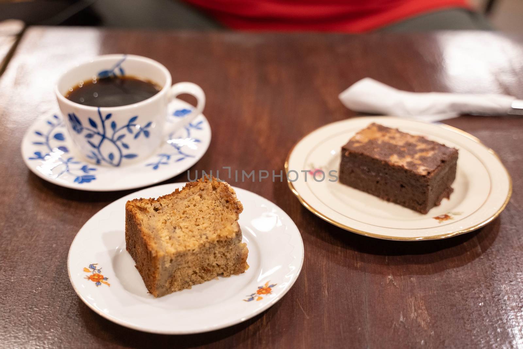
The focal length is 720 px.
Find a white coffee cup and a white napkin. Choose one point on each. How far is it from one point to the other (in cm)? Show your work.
White coffee cup: pixel (123, 120), depth ~ 56.0 cm
White napkin: pixel (420, 102), depth ~ 66.9 cm
Difference across the image ~ 25.5 cm
Depth difference = 66.9 - 56.0 = 10.9 cm
Straight-line distance = sqrt(difference across the image**2 + depth difference**2) = sqrt(25.5**2 + 10.9**2) = 27.7 cm
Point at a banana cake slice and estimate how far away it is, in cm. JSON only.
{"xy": [186, 236], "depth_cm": 46.8}
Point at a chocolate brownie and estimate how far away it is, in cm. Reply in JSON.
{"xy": [399, 167], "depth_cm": 54.4}
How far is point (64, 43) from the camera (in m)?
0.778
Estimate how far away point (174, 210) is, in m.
0.490
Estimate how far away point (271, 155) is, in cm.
61.0
